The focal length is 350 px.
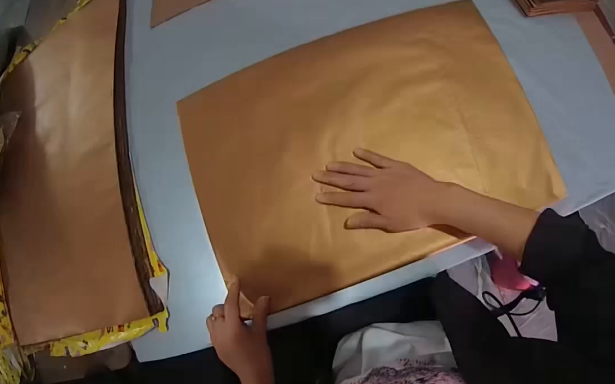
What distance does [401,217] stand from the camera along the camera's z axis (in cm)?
40.2

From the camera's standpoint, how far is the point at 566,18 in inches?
16.53

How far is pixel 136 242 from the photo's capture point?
0.48 metres

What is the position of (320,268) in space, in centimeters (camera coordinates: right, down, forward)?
(1.6, 10.2, 45.5)

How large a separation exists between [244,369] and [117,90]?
501mm

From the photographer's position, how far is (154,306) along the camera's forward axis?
46.8 centimetres

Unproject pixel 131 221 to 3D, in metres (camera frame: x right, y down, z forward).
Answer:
(-0.277, 0.042, 0.486)

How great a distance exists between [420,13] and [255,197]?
1.196ft

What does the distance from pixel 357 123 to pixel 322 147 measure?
59mm

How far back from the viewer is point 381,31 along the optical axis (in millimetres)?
453

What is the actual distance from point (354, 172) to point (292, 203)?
0.09 metres

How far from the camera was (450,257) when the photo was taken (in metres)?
0.43

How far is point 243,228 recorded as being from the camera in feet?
1.54

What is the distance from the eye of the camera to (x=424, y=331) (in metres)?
0.44

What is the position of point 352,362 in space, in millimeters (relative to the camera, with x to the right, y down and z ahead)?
(58, 247, 455)

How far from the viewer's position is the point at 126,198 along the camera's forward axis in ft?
1.62

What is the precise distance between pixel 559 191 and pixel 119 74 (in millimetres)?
763
